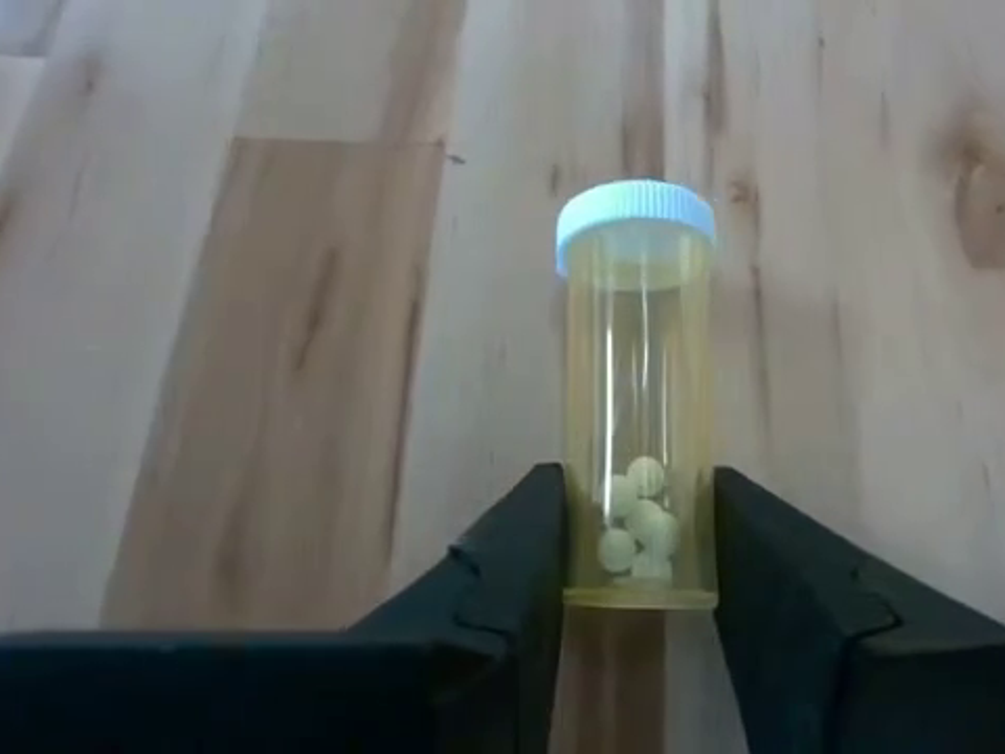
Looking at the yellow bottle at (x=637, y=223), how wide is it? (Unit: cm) About 2.3 cm.
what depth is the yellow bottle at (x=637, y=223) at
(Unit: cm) 10.0 cm, roughly.
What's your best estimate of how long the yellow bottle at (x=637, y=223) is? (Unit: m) It comes to about 0.061 m.
